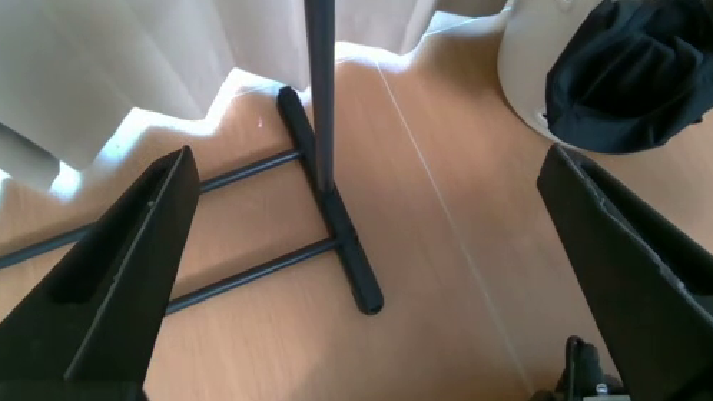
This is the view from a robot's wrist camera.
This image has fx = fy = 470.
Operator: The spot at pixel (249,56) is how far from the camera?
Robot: The camera is 0.750 m from the spot at pixel (249,56).
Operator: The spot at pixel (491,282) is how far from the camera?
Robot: The camera is 0.761 m from the spot at pixel (491,282).
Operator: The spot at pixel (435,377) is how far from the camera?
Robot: The camera is 0.714 m from the spot at pixel (435,377).
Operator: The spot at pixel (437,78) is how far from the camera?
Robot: The camera is 0.869 m from the spot at pixel (437,78).
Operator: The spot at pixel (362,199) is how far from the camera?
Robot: The camera is 0.789 m from the spot at pixel (362,199).
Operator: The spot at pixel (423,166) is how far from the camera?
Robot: The camera is 0.814 m from the spot at pixel (423,166).
